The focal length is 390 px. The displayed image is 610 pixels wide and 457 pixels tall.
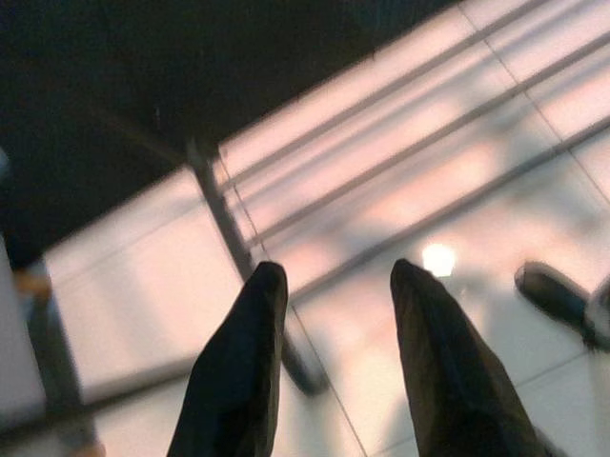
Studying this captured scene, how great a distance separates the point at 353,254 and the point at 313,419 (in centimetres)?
27.4

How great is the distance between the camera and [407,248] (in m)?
0.62

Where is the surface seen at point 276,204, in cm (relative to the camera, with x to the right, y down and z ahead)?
(-5.7, -4.2, 68.1)

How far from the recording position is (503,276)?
596 mm

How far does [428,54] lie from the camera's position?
0.67m

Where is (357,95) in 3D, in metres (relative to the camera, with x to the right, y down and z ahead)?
(0.087, -0.235, 0.681)

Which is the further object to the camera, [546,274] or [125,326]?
[125,326]

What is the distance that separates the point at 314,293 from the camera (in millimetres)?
646

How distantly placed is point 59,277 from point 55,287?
0.068ft

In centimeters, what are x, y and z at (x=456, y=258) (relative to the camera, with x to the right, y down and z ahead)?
(23.3, 4.8, 61.1)

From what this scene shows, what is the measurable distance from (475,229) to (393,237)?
12.8 centimetres

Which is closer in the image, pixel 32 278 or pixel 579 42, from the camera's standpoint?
pixel 579 42

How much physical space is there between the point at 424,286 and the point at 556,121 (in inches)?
26.10

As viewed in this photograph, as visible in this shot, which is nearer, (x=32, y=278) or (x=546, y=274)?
(x=546, y=274)

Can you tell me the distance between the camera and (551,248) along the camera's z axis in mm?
588

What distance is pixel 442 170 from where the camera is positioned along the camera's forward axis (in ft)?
2.07

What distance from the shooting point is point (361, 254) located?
0.64m

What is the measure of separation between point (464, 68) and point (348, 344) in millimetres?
503

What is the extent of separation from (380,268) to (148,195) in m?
0.47

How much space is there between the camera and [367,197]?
0.65 m

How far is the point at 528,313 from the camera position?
22.90 inches
